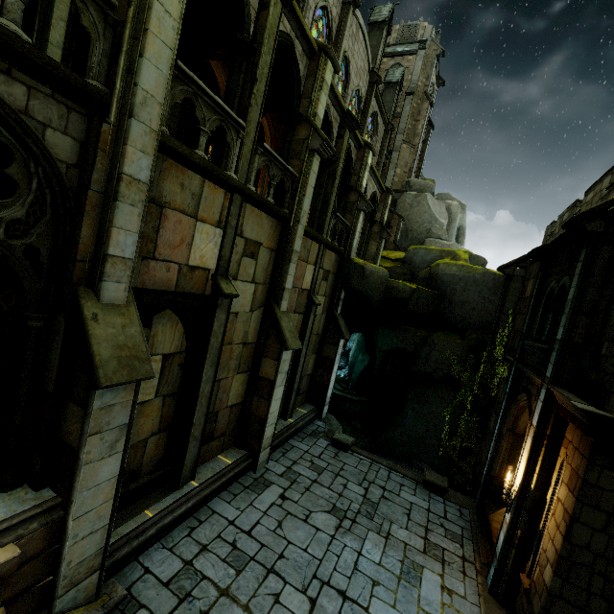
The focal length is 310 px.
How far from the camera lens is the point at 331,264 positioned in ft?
49.3

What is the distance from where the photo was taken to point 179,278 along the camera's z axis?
7035 millimetres

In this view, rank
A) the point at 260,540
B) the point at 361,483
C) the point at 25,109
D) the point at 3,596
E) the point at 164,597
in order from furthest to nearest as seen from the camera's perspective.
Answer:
the point at 361,483 > the point at 260,540 > the point at 164,597 > the point at 3,596 > the point at 25,109

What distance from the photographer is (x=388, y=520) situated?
9.68 m

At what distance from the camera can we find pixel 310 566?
24.5 ft

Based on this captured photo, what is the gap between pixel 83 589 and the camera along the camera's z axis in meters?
5.44

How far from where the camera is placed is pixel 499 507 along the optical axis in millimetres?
10273

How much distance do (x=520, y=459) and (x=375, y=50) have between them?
2561cm

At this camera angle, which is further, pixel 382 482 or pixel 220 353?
pixel 382 482

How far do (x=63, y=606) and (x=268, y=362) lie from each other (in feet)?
22.1

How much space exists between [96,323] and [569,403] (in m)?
9.11

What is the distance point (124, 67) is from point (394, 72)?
2997cm

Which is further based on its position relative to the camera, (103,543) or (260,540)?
(260,540)

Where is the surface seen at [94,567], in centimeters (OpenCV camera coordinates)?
(-383, 469, 553)

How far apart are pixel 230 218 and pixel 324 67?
254 inches

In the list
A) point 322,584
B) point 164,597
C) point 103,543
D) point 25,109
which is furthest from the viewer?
point 322,584

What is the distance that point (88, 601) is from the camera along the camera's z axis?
5.56 m

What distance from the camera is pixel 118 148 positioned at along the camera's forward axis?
4.88 m

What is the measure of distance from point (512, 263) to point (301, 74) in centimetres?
1230

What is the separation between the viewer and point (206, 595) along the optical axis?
6.29 metres

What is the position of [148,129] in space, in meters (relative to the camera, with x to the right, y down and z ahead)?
(-2.64, -2.94, 5.10)

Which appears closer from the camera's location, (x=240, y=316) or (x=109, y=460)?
(x=109, y=460)

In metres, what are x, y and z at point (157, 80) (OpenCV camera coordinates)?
(-2.45, -3.73, 5.05)
